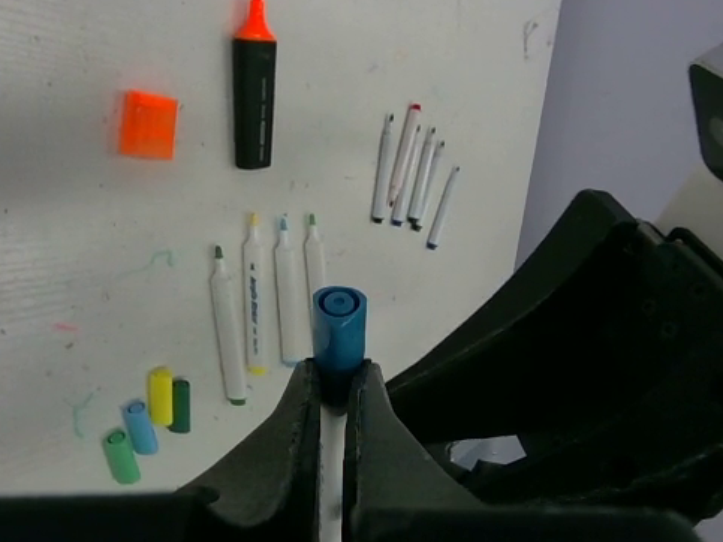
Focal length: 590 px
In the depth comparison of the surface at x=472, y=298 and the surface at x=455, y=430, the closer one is the surface at x=455, y=430.
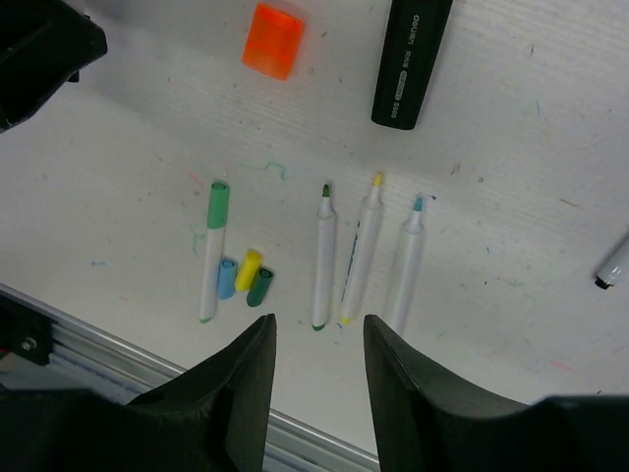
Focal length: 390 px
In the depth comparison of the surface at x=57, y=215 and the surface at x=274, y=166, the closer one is the surface at x=274, y=166.
